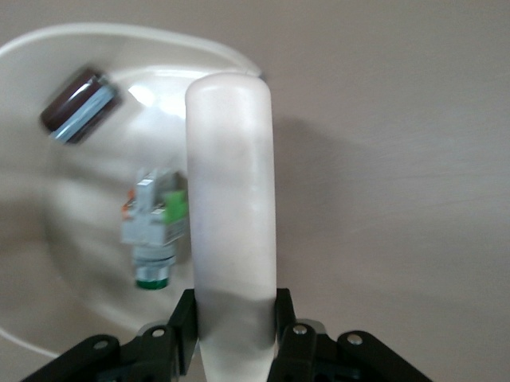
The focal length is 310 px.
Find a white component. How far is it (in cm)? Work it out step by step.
Location: (154, 227)
Edge pixels: (154, 169), (154, 289)
Apparent size = 289 - 169 = 120 px
Real size ≈ 8.4 cm
Distance from the camera = focal length * real size / apparent size = 310 * 8.4 / 120 = 21.7 cm
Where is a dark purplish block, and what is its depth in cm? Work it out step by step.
Location: (78, 105)
Edge pixels: (52, 136), (106, 78)
Apparent size = sqrt((106 - 52)^2 + (136 - 78)^2) = 79 px
Real size ≈ 5.9 cm
Distance from the camera = focal length * real size / apparent size = 310 * 5.9 / 79 = 23.2 cm
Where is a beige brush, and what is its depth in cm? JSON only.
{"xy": [231, 199], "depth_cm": 13.1}
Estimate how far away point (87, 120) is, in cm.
22.5
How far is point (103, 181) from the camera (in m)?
0.24
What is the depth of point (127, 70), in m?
0.22
